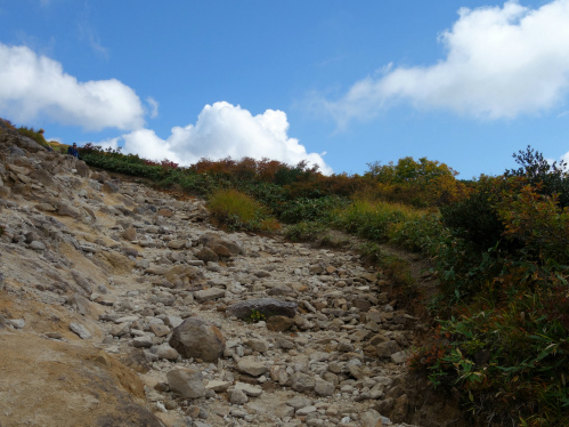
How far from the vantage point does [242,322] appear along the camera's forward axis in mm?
6631

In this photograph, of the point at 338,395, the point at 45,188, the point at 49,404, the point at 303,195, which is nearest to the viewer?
the point at 49,404

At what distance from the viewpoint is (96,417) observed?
132 inches

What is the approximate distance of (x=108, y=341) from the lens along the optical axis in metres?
5.45

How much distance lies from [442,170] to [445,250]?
37.6ft

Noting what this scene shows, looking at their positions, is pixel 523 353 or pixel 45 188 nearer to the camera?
pixel 523 353

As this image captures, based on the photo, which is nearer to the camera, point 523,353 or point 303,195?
point 523,353

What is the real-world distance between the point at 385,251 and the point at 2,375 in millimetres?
7128

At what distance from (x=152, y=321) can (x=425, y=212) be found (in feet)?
22.3

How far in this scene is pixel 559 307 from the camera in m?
3.89

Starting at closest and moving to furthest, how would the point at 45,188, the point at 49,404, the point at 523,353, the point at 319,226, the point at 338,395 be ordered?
the point at 49,404, the point at 523,353, the point at 338,395, the point at 45,188, the point at 319,226

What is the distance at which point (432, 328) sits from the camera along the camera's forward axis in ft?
19.0

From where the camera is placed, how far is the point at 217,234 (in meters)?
11.5

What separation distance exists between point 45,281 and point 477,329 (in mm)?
4953

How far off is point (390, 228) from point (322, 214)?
380cm

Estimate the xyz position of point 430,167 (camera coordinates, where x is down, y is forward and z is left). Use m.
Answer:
(-1.71, 17.82, -5.41)

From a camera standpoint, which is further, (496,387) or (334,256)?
(334,256)

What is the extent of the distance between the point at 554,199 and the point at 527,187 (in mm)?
356

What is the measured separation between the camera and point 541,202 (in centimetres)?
497

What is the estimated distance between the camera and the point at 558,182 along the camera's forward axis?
6.50m

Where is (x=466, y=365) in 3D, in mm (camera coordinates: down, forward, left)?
(1280, 4080, -1536)

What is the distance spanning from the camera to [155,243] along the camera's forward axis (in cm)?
999

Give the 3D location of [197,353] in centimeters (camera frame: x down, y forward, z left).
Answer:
(152, 541, 94)
